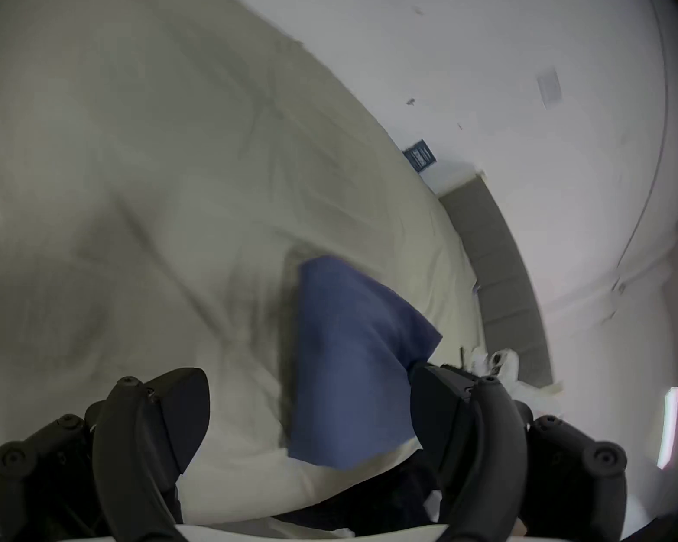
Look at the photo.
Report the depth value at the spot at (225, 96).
0.220 m.
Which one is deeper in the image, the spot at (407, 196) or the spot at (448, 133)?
The spot at (448, 133).
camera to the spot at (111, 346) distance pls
0.086 m.
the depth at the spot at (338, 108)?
0.534 m.
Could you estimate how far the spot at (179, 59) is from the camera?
0.173 m.
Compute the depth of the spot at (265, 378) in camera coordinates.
0.157 m.
